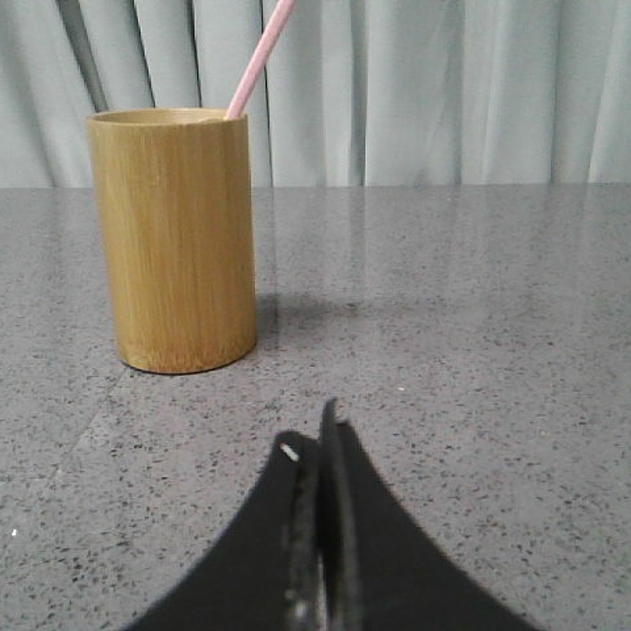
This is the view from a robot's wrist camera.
### how far r the fingers from the tan bamboo holder seen at x=170, y=167
Tell me briefly.
Estimated at 222 millimeters.

